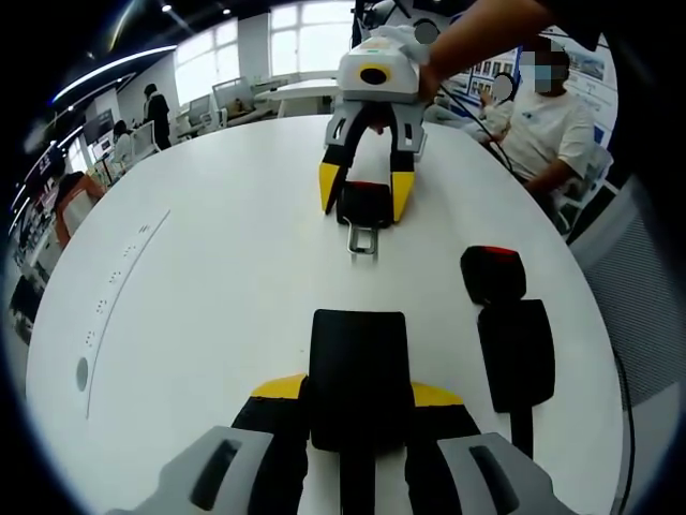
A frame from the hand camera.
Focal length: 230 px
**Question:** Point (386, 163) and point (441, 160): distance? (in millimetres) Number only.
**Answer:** 109

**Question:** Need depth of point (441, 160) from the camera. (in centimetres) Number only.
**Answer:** 32.9

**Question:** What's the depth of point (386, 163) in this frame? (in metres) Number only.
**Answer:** 0.301

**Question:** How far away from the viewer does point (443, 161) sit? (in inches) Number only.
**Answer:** 12.9

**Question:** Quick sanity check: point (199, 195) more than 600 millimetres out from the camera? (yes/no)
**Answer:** no

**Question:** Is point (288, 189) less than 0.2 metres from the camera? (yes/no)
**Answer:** no

